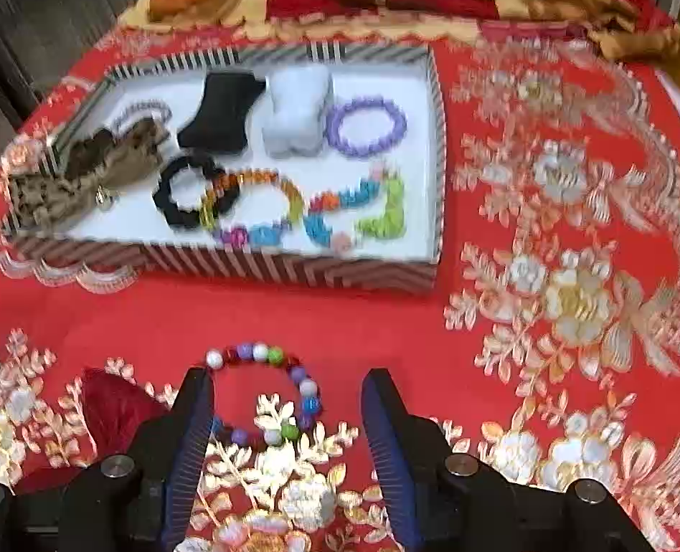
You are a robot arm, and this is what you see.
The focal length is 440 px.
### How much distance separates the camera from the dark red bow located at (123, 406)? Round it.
about 22 centimetres

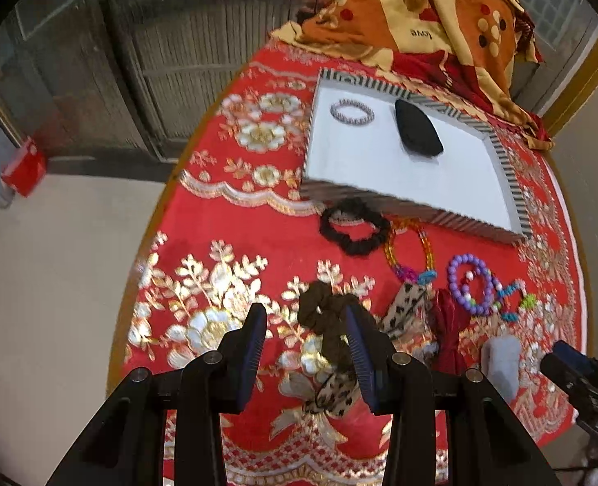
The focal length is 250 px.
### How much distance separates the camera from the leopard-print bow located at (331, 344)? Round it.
about 19 centimetres

